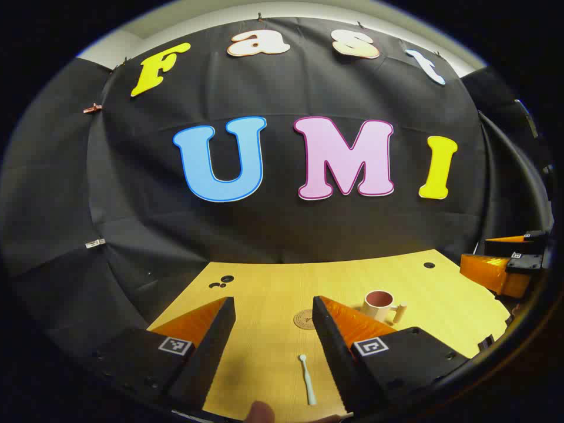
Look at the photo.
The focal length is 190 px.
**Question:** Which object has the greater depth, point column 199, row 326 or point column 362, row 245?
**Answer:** Point column 362, row 245.

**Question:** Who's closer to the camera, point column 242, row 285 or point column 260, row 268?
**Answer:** Point column 242, row 285.

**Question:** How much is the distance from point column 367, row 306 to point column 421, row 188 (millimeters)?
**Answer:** 549 millimeters.

